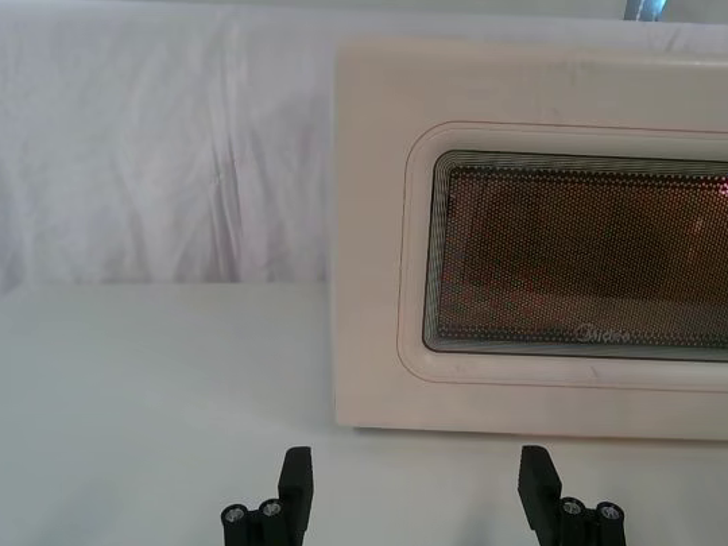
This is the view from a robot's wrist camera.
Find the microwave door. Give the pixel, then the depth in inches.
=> (584, 240), 12 in
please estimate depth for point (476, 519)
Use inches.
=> 12
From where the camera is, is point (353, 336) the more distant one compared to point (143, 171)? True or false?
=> false
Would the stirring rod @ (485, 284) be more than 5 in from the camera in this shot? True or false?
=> not in frame
